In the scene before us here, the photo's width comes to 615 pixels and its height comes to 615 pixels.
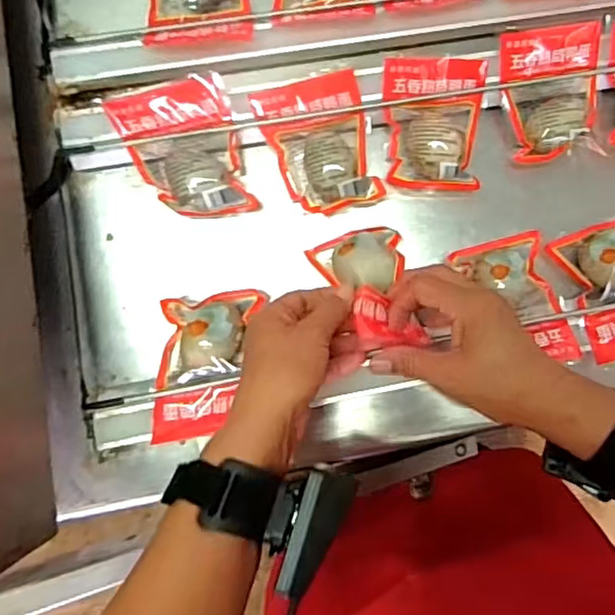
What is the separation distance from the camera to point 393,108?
48.7cm

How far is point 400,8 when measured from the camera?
480 millimetres

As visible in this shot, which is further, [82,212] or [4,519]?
[82,212]

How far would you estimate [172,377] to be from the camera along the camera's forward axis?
19.91 inches

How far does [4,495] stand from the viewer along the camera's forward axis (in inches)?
16.91

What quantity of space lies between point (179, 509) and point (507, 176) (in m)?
0.364

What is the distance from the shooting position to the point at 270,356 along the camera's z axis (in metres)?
0.382

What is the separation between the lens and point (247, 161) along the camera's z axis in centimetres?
54.6

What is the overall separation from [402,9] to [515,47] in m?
0.102

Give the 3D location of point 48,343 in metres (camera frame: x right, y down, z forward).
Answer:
(-0.199, 0.023, 0.541)

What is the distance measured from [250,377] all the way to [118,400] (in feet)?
0.533

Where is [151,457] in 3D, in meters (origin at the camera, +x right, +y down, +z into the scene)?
(-0.116, 0.116, 0.536)

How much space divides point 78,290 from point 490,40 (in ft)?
1.312

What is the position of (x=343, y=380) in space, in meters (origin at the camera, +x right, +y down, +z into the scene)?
(0.033, 0.053, 0.464)

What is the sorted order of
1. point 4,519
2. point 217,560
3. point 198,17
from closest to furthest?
1. point 217,560
2. point 4,519
3. point 198,17

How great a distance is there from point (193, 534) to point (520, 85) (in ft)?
1.348

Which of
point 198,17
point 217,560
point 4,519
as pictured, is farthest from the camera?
point 198,17

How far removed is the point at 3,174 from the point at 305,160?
0.212 metres

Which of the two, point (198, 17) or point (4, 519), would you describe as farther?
point (198, 17)

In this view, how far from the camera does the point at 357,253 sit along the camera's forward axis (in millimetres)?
474

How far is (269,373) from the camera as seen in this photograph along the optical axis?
0.379 m

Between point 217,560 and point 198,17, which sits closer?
point 217,560

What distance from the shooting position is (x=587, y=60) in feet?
1.508
